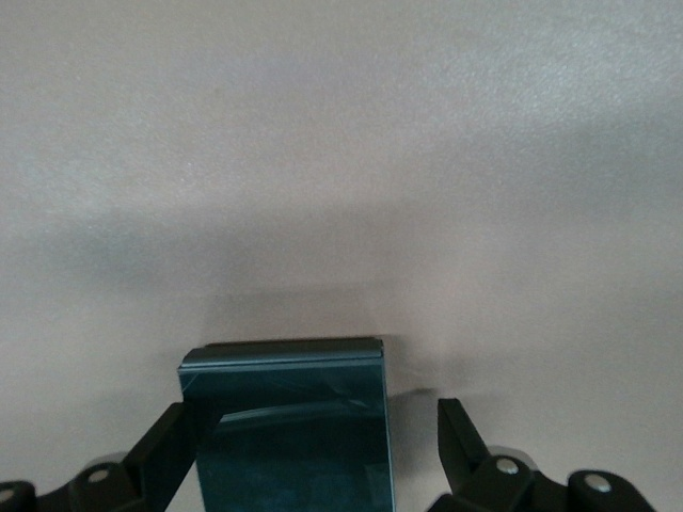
TCP lateral offset to the glossy black phone at <283, 427>:
Left: 10 millimeters
the glossy black phone at <283, 427> depth (from camera):
142 millimeters
